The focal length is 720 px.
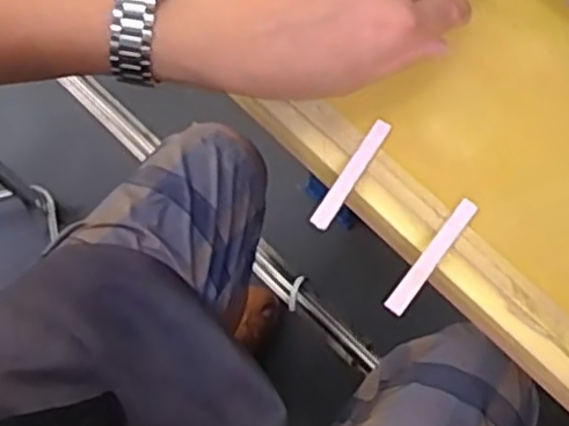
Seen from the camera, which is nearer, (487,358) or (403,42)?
(403,42)

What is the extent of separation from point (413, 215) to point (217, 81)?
5.32 inches

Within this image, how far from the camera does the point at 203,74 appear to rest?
1.241 feet

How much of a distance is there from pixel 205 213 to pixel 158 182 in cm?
5.6

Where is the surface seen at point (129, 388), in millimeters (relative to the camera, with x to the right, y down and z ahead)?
(-125, 144, 612)

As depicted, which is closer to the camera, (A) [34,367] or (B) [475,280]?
(B) [475,280]

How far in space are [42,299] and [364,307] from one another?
0.703m

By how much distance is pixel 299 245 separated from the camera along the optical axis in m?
1.274

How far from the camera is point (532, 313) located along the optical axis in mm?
384

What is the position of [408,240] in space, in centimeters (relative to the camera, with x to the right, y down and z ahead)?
(7.3, 1.6, 41.4)

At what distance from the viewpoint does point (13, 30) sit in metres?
0.362

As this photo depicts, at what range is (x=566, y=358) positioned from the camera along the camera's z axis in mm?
375

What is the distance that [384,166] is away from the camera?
421mm

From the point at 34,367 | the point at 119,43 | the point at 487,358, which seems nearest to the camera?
the point at 119,43

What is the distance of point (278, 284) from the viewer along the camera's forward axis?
1253 mm

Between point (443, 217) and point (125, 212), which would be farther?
point (125, 212)

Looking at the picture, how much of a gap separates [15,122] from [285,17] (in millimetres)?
1048

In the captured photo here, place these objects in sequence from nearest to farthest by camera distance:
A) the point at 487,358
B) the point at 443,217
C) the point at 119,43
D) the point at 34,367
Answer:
the point at 119,43 < the point at 443,217 < the point at 34,367 < the point at 487,358

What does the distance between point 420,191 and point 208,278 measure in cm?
32.4

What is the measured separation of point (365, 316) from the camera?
1215mm

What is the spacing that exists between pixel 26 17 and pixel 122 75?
0.173 ft

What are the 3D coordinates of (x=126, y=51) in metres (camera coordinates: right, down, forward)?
(-0.079, -0.083, 0.370)

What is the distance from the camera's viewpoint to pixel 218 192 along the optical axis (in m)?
0.697
